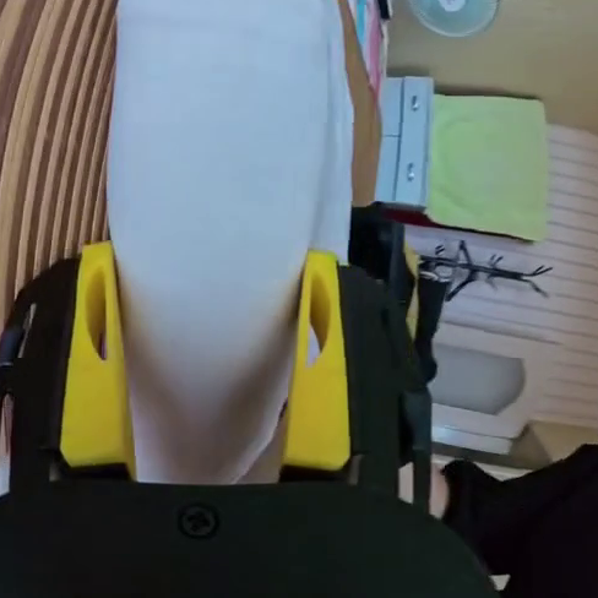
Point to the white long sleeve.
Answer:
(222, 142)

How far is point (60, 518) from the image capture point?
0.042 metres

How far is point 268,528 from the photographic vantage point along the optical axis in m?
0.051

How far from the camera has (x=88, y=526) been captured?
4.3 centimetres

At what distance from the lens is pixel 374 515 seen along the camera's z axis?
5.5cm

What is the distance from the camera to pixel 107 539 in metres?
0.043

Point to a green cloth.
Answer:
[489,163]

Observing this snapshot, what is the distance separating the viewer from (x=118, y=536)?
0.043 m

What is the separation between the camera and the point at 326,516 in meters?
0.054
